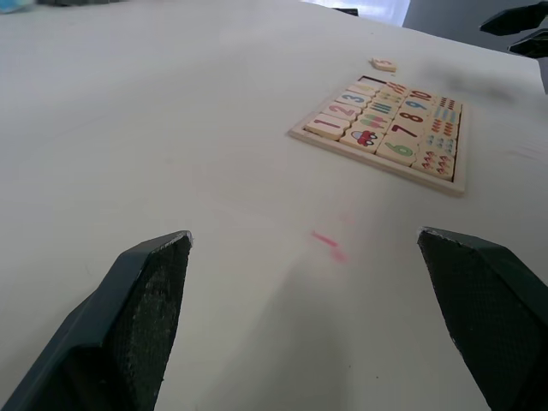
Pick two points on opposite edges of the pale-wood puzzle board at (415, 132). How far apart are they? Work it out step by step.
True span ≈ 12.6 cm
Edge pixels: (326, 100), (466, 151)
Span in pixels = √((466 - 326)² + (151 - 100)²) = 149 px
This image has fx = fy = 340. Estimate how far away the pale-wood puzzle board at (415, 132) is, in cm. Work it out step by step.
Distance from the camera = focal length × true span / span in pixels = 340 × 12.6 / 149 = 28.8 cm
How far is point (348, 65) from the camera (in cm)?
42.4
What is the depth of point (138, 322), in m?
0.07
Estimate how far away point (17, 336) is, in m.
0.11
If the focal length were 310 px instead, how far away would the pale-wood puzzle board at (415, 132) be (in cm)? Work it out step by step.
Distance from the camera = focal length × true span / span in pixels = 310 × 12.6 / 149 = 26.2 cm
